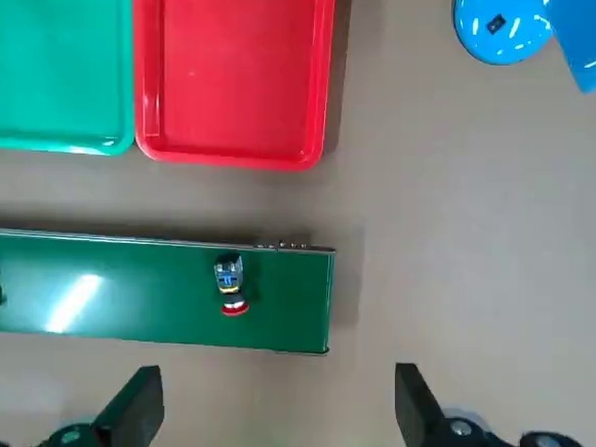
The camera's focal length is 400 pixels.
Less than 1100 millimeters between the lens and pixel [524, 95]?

Yep.

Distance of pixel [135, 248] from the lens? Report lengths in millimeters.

Roughly 555 millimeters.

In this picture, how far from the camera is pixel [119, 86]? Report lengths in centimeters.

57.0 centimeters or so.

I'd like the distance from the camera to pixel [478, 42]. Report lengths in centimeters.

The depth is 53.6 centimeters.

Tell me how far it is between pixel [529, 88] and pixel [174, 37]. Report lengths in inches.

roughly 19.9 inches

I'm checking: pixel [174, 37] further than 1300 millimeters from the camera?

Nope.

